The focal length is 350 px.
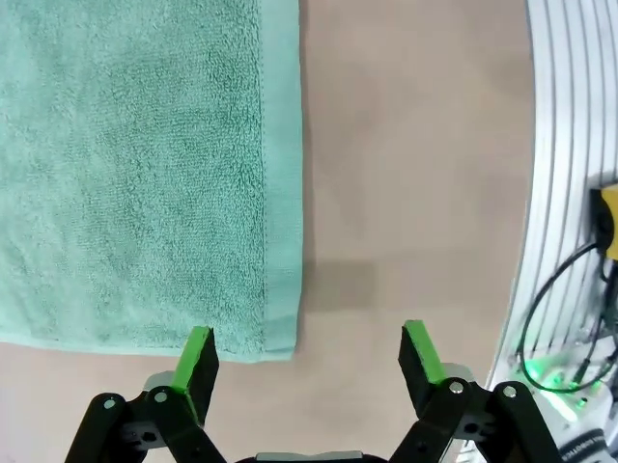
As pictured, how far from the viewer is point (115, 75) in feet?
0.464

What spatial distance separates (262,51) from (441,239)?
127 millimetres

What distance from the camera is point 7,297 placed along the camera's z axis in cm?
17.6

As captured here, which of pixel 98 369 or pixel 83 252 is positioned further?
pixel 98 369

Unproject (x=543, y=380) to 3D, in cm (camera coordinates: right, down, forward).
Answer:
(31.8, 19.2, 37.1)

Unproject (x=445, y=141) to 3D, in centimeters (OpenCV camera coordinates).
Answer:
(6.7, -4.7, 15.7)

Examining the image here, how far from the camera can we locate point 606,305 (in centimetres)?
33.5

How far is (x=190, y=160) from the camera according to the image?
0.514ft

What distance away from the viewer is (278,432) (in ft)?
0.700

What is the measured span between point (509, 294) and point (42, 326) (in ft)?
0.993

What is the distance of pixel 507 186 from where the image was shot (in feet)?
0.540

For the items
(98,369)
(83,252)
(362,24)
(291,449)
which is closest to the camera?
(362,24)

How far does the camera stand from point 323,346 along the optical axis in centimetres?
19.1

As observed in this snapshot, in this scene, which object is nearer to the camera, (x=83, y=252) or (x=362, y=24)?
(x=362, y=24)

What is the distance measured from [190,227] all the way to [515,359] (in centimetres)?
41.7

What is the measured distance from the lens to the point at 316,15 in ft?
0.452

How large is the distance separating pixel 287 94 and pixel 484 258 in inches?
5.29

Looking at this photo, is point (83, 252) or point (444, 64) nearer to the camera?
point (444, 64)

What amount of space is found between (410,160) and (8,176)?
228 millimetres

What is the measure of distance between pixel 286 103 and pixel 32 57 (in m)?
0.151

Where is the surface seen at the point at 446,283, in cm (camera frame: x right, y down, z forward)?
(7.6, 2.5, 18.1)

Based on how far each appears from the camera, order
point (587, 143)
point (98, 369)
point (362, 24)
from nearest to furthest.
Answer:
point (362, 24) → point (98, 369) → point (587, 143)

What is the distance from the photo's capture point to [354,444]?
0.723 feet
